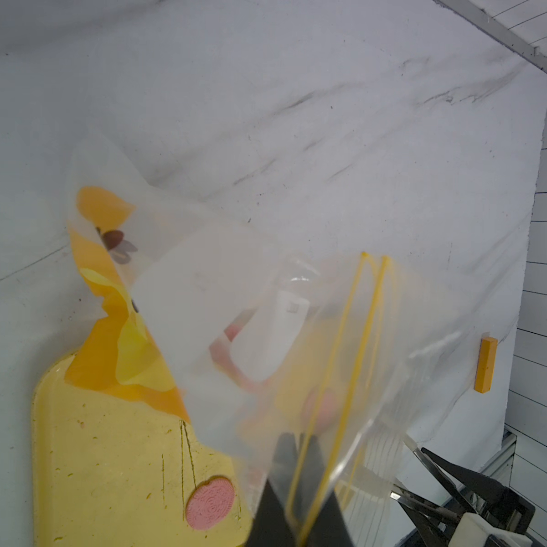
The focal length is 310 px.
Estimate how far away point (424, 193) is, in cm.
39.3
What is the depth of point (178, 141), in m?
0.223
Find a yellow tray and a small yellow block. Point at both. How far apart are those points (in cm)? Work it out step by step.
Yellow tray: at (121, 462), depth ≈ 23.1 cm
Small yellow block: at (488, 343), depth ≈ 53.9 cm
Offset across the image ≈ 47.4 cm
Depth offset = 53.9 - 23.1 = 30.8 cm
Straight-line distance = √(offset across the image² + depth offset²) = √(47.4² + 30.8²) = 56.5 cm
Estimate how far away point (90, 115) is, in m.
0.193
